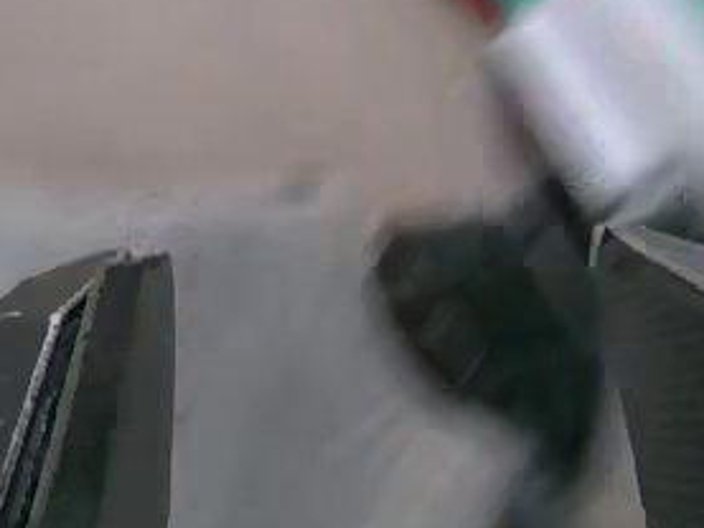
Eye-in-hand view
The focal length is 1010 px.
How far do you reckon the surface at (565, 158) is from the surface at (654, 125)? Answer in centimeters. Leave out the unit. 1.2
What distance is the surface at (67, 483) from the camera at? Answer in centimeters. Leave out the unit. 6.1
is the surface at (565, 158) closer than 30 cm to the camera Yes
